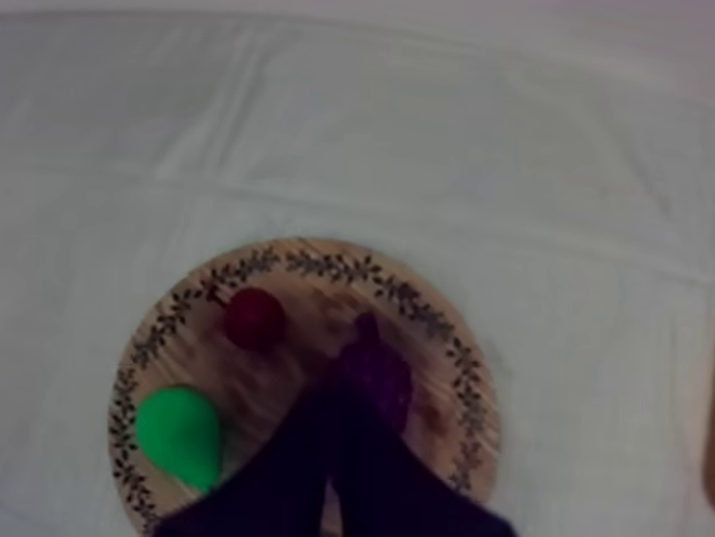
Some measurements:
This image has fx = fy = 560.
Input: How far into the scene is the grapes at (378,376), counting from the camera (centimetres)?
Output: 36.9
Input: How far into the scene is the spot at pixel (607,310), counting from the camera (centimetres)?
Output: 42.9
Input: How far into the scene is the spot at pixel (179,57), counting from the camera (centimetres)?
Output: 51.7
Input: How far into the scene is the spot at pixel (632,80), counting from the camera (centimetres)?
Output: 49.1
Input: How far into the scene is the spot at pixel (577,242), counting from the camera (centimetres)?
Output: 44.7
